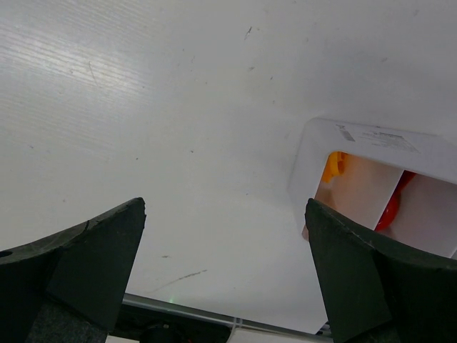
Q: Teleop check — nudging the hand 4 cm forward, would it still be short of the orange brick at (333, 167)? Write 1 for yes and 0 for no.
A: 1
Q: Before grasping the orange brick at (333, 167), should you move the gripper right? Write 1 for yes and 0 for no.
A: 1
